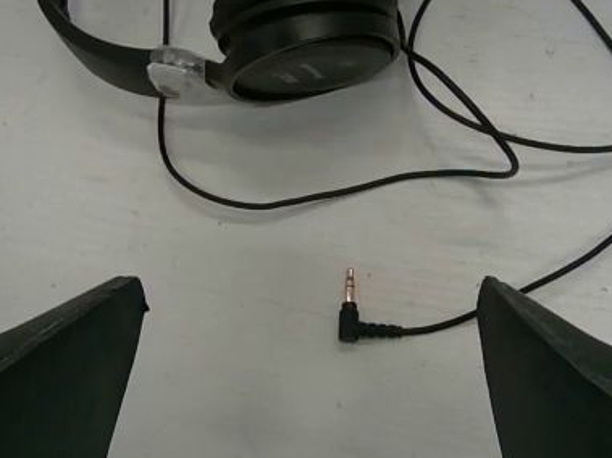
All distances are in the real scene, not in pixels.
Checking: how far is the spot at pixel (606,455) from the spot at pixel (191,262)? Approximately 20.0 cm
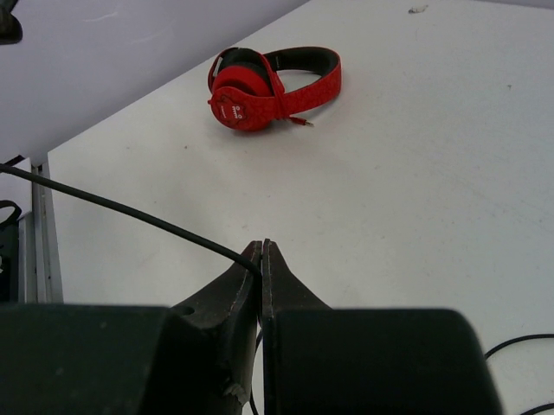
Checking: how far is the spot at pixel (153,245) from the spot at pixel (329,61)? Approximately 33.0 cm
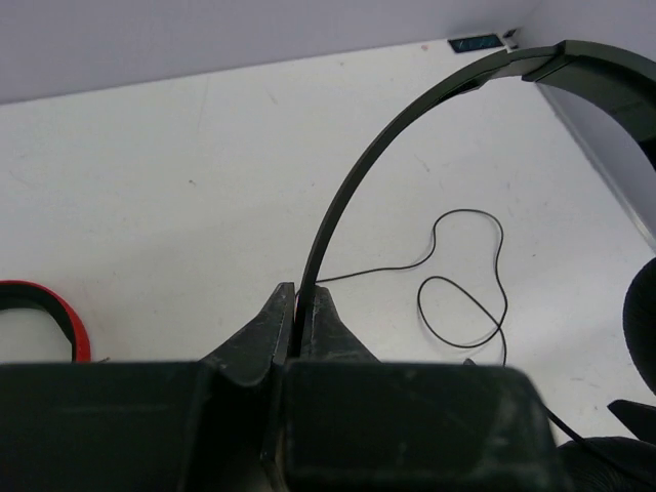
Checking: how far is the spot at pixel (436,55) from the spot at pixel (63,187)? Approximately 58.6 cm
